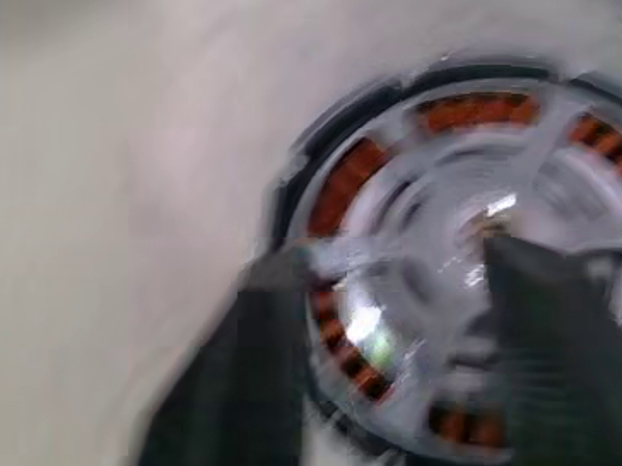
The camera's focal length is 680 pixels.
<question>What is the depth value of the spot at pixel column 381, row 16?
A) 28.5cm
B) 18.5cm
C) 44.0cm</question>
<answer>B</answer>
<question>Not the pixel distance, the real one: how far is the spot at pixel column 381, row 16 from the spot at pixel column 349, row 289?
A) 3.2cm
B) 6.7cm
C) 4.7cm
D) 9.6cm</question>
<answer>D</answer>
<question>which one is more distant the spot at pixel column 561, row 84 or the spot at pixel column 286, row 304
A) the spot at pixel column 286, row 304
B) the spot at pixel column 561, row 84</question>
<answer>B</answer>
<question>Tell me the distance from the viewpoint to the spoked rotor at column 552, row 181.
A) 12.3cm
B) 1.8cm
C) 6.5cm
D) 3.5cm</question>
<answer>A</answer>
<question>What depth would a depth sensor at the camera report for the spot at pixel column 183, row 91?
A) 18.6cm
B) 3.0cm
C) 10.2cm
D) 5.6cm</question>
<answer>A</answer>
